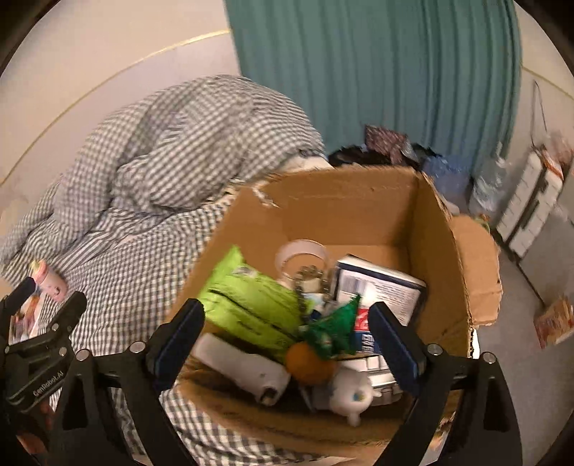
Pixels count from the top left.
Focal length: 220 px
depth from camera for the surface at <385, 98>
145.1 centimetres
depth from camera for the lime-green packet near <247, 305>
23.2 centimetres
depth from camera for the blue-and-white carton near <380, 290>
24.6 centimetres
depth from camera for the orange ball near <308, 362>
20.3 centimetres
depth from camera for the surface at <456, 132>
133.4 centimetres
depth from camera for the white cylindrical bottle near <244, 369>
19.1 centimetres
